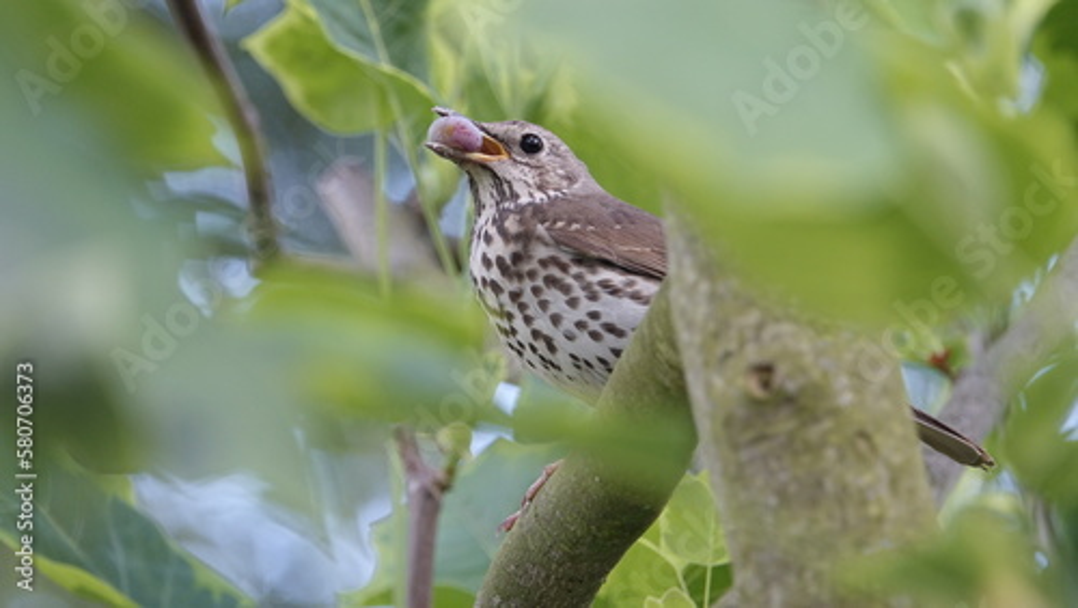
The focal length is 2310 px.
* **the spot at pixel x=854, y=171 or the bird nearer camera:** spot at pixel x=854, y=171
* **viewer distance to the spot at pixel x=121, y=343 (cm):** 34.1
* **the spot at pixel x=270, y=322 range from camera (cm):** 33.9
* **the spot at pixel x=792, y=421 distance to camera (cm):** 36.1
